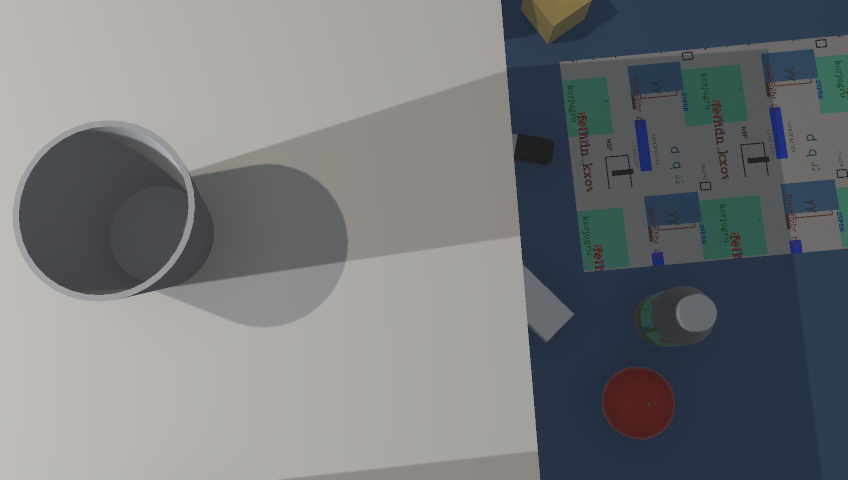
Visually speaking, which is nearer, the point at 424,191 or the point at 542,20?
the point at 424,191

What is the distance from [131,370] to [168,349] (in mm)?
23

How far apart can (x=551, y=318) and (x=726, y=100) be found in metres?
0.28

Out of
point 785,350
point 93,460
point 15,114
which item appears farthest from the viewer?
point 785,350

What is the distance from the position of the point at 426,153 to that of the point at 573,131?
37.9 centimetres

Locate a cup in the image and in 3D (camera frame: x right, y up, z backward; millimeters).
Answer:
(110,214), at (-175, 14, -474)

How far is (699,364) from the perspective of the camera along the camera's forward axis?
79.4 cm

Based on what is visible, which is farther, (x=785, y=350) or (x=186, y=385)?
(x=785, y=350)

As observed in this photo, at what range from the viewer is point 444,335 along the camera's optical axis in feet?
1.53

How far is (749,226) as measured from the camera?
31.91 inches

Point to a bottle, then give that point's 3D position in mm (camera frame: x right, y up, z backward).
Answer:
(675, 317), at (206, -64, -695)

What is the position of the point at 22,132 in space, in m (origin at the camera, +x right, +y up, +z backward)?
(-0.233, 0.062, -0.491)

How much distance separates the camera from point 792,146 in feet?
2.69

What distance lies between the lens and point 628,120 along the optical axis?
0.83m

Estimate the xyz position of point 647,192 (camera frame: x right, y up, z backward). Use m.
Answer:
(0.216, 0.046, -0.818)

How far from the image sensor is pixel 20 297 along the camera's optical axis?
0.48 metres

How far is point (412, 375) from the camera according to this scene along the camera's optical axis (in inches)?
18.31

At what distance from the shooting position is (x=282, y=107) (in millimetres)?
489

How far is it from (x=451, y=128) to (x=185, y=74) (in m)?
0.16
